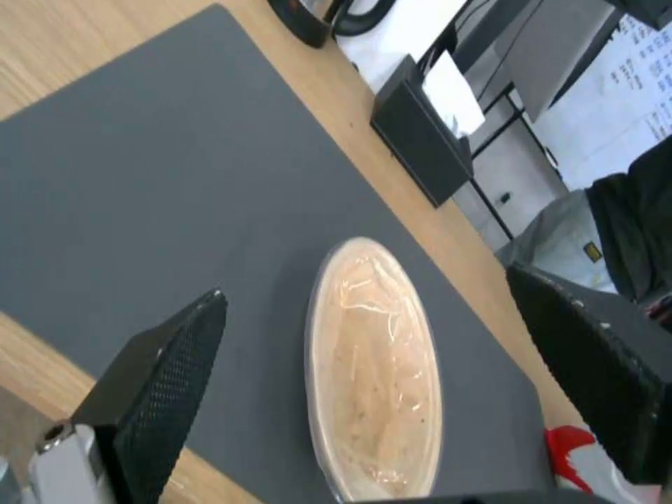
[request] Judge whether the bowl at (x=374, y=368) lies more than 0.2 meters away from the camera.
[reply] Yes
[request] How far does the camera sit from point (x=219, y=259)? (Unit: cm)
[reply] 29.1
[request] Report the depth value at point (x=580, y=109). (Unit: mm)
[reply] 2295
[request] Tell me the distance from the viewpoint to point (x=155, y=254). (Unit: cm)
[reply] 25.4
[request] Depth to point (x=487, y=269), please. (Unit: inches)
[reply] 30.6
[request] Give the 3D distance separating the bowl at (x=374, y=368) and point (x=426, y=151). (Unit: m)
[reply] 0.405
